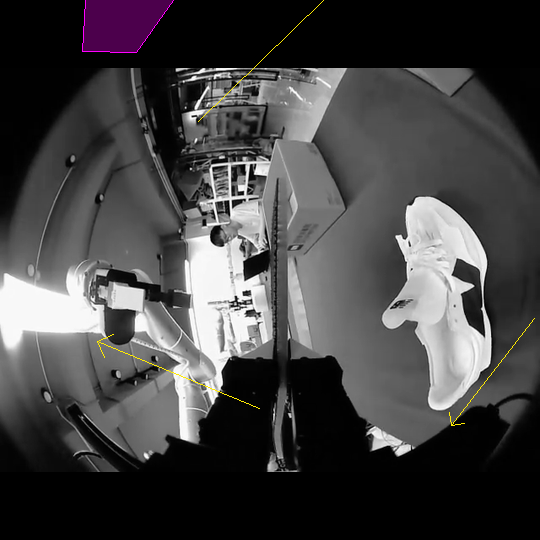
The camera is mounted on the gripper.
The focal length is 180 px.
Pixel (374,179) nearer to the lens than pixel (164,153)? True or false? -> true
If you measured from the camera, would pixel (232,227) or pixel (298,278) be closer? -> pixel (298,278)
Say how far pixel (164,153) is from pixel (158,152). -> ~0.36 m
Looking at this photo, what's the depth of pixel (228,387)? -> ~0.06 m
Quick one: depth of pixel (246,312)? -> ~4.05 m
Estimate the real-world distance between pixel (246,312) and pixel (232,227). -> ~2.83 m
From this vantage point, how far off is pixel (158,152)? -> ~2.30 m
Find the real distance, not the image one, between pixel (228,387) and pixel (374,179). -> ~0.41 m
